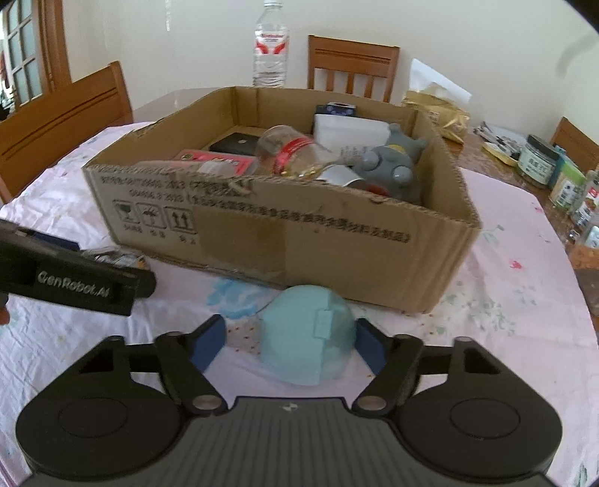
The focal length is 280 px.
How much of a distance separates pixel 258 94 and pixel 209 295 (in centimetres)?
27.0

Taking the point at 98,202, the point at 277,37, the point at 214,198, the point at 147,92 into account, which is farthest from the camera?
the point at 147,92

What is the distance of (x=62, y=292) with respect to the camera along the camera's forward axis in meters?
0.081

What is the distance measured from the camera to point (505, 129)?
0.916 m

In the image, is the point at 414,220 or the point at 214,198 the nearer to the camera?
the point at 414,220

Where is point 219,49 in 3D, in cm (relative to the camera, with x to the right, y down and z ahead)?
(-33.2, -98.5, 102.6)

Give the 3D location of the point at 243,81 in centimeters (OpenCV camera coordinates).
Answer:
(-21.9, -83.5, 113.0)

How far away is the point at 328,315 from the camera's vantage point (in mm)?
126

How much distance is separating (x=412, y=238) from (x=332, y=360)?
6.8 cm

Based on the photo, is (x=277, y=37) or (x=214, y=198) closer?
(x=214, y=198)

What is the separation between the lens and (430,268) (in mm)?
130

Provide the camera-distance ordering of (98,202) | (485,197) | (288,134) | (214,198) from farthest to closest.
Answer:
(485,197)
(288,134)
(98,202)
(214,198)

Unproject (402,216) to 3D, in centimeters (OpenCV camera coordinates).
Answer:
(5.0, -1.8, 11.5)

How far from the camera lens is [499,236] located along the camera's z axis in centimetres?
22.3

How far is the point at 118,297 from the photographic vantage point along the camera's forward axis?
0.332 feet

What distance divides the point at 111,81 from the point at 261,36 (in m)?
0.375

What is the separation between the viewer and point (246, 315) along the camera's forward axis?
16.5 cm

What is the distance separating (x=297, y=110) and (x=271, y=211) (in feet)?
0.802

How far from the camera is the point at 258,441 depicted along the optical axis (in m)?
0.045

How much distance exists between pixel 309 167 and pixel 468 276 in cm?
14.9

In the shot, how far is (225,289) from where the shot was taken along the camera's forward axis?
0.176 m

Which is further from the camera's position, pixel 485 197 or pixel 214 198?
pixel 485 197

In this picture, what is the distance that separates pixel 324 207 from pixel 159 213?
3.98 inches
